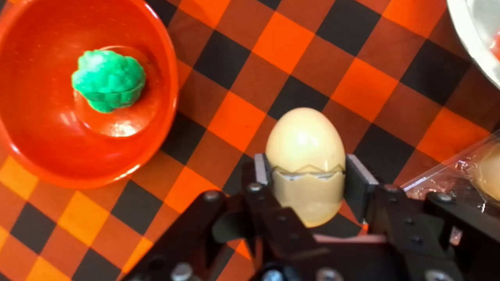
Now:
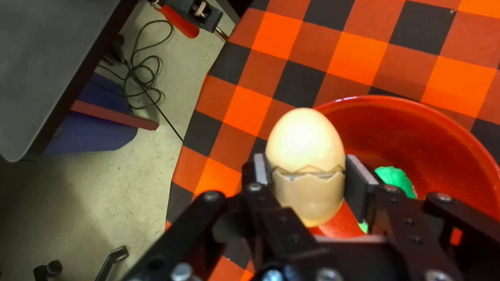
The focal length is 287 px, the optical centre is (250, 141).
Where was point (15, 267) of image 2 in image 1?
out of view
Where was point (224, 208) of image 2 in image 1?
on the gripper
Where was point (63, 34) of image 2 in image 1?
out of view
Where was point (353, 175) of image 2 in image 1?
on the gripper
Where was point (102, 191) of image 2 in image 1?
out of view
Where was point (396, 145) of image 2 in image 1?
[147, 43]
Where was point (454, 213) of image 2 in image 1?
on the gripper
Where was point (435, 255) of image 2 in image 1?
on the gripper
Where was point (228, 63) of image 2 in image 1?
out of view
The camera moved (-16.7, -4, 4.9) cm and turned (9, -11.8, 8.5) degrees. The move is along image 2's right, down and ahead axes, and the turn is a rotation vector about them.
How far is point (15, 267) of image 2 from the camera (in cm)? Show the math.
In image 1: out of view, so can't triangulate
Depth ~ 150.6 cm
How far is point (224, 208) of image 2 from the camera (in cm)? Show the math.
In image 1: it moves with the camera, so can't triangulate
Depth ~ 11.5 cm
